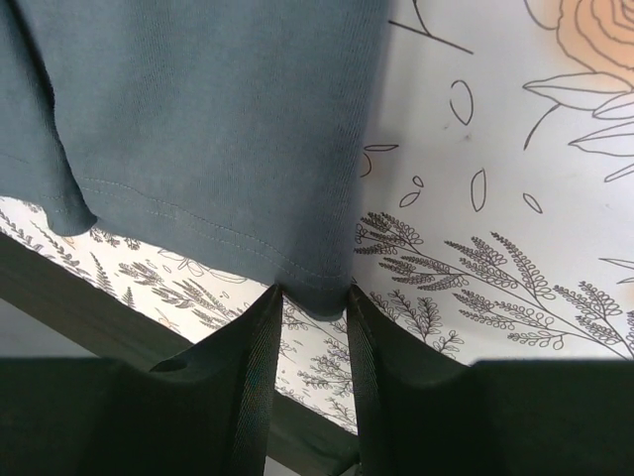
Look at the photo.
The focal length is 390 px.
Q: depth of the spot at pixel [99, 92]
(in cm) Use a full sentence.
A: Looking through the camera, the spot at pixel [99, 92] is about 12.7 cm away.
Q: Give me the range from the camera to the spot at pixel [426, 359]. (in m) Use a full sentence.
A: The distance from the camera to the spot at pixel [426, 359] is 0.078 m.
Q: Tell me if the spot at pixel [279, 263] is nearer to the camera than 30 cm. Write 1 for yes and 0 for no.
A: 1
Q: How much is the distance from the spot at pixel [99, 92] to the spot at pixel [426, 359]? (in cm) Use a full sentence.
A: A string stretched from the spot at pixel [99, 92] to the spot at pixel [426, 359] would measure 12.9 cm.
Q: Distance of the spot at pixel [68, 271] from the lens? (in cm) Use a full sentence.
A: Along the camera's viewing axis, the spot at pixel [68, 271] is 24.9 cm out.
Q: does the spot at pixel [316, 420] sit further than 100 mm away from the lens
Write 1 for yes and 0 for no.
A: 1
